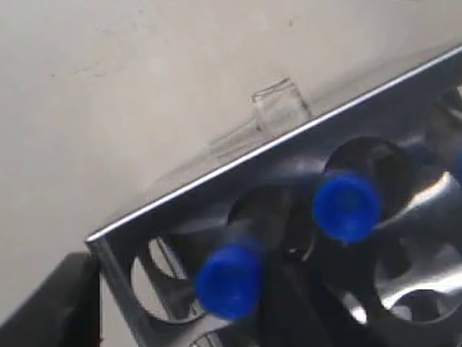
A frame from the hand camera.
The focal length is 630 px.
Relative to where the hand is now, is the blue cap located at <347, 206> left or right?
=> right
